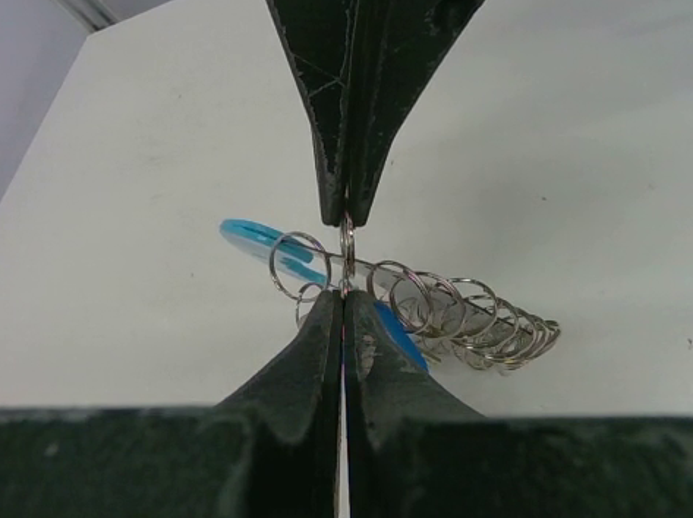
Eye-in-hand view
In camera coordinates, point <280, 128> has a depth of 0.459 meters.
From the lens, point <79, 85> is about 0.687 meters away.
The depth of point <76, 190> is 0.566 meters.
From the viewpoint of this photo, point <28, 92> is 0.707 meters away.
